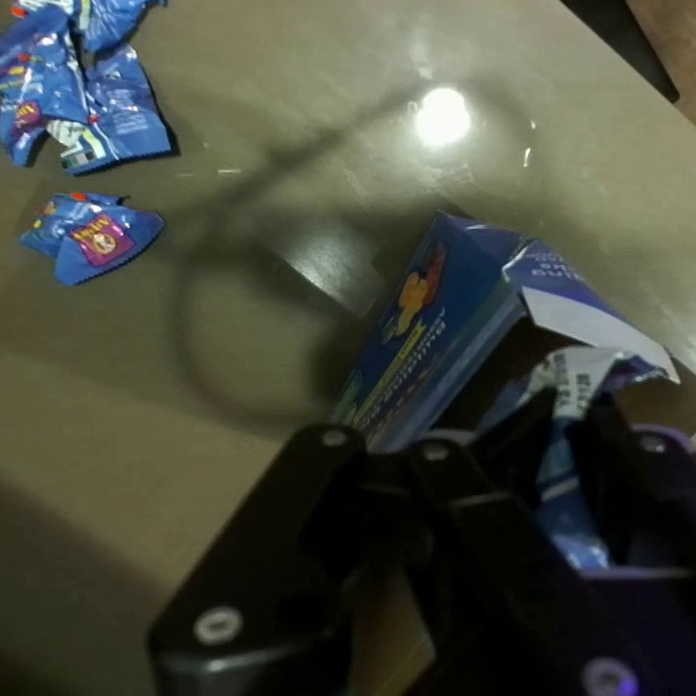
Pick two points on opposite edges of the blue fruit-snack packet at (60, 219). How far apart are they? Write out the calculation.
Physical span ≈ 4.7 cm
Opposite edges: (29, 247), (92, 193)
Span in pixels = √((92 - 29)² + (247 - 193)²) = 83 px
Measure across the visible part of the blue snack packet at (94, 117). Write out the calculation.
Physical span ≈ 6.1 cm
Opposite edges: (52, 134), (151, 96)
Span in pixels = √((151 - 52)² + (134 - 96)²) = 106 px
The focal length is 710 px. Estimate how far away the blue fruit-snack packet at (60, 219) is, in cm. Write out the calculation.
Distance = focal length × physical span / span in pixels = 710 × 4.7 / 83 = 40.2 cm
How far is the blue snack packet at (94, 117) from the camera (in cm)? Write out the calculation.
Distance = focal length × physical span / span in pixels = 710 × 6.1 / 106 = 40.9 cm
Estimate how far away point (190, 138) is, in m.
0.412
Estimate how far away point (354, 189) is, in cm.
42.2
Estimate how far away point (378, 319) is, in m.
0.432
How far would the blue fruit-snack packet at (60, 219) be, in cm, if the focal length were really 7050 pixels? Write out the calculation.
Distance = focal length × physical span / span in pixels = 7050 × 4.7 / 83 = 399.2 cm
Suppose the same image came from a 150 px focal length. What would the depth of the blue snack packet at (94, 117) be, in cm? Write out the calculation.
Distance = focal length × physical span / span in pixels = 150 × 6.1 / 106 = 8.6 cm
